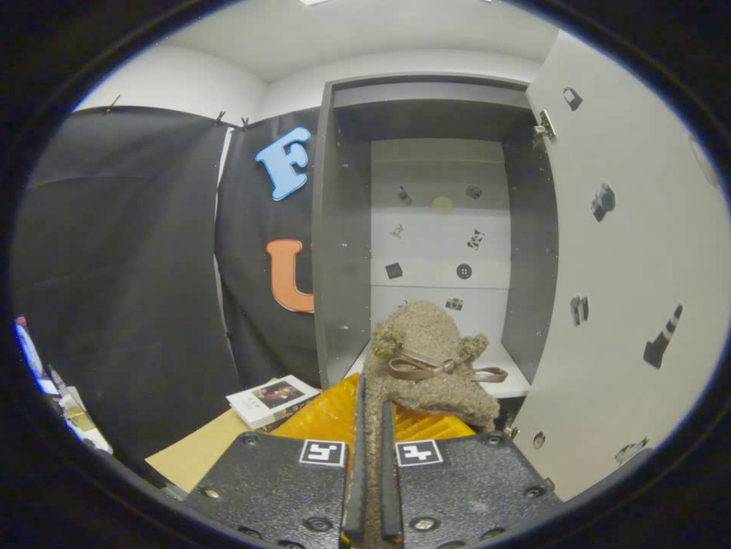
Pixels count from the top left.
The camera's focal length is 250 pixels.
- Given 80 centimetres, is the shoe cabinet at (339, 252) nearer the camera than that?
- yes
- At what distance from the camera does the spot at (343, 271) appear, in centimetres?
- 42.5 centimetres
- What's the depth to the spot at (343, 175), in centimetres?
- 42.3 centimetres
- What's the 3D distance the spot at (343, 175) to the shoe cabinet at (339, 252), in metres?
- 0.164 metres
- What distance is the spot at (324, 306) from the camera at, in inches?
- 13.8 inches
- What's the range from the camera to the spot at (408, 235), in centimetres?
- 58.0 centimetres
